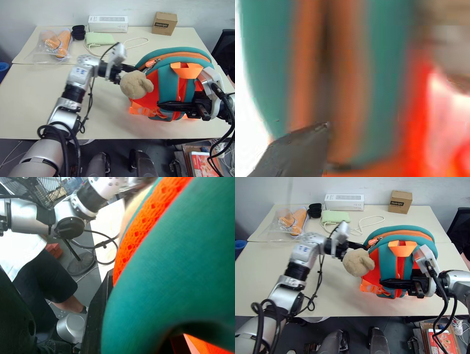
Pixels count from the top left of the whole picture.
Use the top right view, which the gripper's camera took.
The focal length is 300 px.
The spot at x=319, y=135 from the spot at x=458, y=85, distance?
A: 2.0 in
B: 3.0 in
A

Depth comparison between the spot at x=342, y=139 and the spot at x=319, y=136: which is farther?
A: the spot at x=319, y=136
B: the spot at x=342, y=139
B

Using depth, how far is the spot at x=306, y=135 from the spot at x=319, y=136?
0.2 in

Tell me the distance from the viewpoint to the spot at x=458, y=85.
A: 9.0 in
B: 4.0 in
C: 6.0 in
B

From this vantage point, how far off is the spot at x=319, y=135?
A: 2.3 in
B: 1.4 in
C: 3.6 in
C

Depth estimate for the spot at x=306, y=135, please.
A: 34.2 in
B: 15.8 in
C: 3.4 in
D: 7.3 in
C

